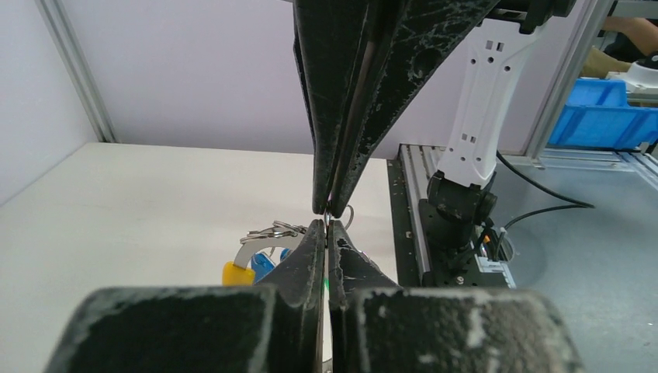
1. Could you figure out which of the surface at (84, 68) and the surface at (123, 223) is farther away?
The surface at (84, 68)
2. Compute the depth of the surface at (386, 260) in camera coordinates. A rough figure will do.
52 centimetres
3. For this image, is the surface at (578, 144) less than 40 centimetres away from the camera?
No
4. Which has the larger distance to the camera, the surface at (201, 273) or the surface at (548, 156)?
The surface at (548, 156)
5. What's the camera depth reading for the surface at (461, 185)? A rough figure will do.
44 centimetres
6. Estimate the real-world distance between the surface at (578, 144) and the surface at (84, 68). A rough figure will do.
115 centimetres
